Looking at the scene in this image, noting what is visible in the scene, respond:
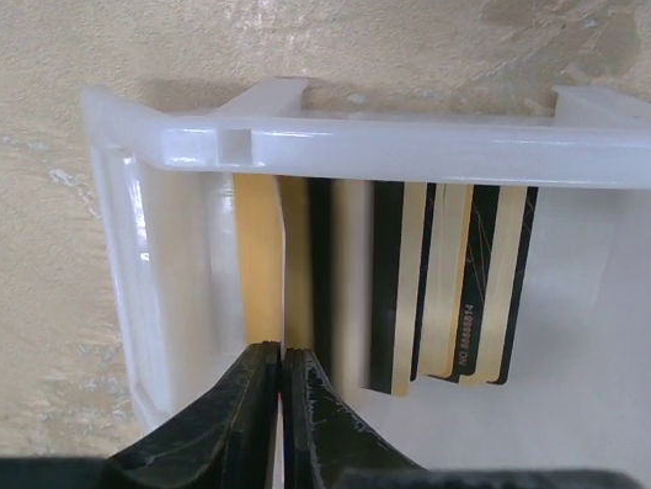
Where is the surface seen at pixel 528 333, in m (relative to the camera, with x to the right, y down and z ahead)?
(0.078, 0.034, 0.205)

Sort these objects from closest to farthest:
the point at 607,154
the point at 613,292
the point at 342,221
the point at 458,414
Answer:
the point at 607,154, the point at 342,221, the point at 613,292, the point at 458,414

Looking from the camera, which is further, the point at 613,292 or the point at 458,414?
the point at 458,414

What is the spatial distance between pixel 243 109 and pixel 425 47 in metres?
0.061

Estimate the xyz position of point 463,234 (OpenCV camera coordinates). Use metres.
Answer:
(0.043, -0.003, 0.166)

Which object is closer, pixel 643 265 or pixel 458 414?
pixel 643 265

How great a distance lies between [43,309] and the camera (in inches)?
8.59

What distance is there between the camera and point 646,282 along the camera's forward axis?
17.2 centimetres

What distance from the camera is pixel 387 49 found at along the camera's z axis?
17.0 cm

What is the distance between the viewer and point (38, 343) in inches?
8.87

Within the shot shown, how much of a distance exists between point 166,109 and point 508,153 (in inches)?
4.84

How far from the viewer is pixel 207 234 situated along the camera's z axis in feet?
0.653

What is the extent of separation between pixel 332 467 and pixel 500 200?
0.382ft

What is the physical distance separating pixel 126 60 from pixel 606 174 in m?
0.150

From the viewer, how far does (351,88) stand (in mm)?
176

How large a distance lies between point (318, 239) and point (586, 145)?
0.080 m

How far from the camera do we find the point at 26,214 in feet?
0.661

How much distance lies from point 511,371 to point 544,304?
32 mm

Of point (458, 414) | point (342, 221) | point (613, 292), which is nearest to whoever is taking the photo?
point (342, 221)

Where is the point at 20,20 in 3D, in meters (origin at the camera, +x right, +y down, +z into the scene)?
(-0.102, -0.074, 0.175)

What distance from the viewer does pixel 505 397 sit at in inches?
8.53

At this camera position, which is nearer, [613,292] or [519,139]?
[519,139]

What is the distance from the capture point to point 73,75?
0.180 meters
